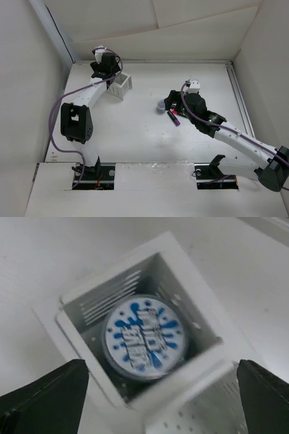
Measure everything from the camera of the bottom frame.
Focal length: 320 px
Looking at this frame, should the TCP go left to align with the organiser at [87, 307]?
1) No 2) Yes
2
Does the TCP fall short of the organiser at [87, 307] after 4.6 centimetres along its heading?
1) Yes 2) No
1
